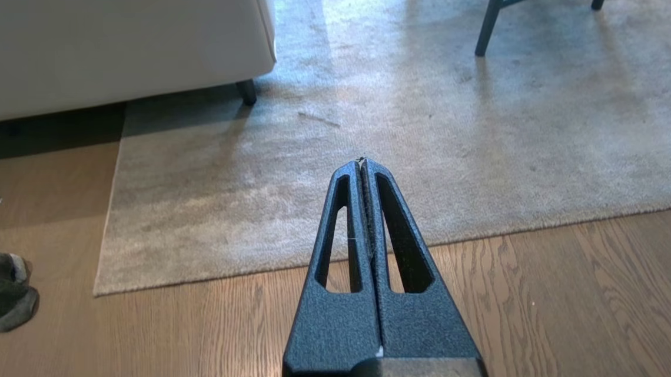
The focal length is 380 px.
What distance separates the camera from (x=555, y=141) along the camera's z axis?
33.73 inches

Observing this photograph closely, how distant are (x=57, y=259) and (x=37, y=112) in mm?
327

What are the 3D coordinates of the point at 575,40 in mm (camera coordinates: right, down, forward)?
(638, -393, 1006)

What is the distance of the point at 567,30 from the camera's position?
3.362ft

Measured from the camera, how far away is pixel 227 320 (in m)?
0.727

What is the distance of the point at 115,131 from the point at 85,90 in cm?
20.2

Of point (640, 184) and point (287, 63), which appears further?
point (287, 63)

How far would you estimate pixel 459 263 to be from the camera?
0.741 meters

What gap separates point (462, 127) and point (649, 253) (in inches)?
17.33

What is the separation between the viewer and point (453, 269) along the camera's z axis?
73.7cm

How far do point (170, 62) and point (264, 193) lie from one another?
330 mm

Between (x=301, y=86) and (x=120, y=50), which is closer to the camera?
(x=120, y=50)

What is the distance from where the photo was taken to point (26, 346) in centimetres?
73.2

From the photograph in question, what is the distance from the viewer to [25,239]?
2.774 feet

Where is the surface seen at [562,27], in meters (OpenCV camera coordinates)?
(0.619, -0.437, 1.031)

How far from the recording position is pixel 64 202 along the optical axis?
88.6 centimetres

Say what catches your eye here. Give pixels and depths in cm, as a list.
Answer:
- cloth [0,290]: 73.1 cm

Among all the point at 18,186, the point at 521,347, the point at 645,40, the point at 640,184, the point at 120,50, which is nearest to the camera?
the point at 521,347
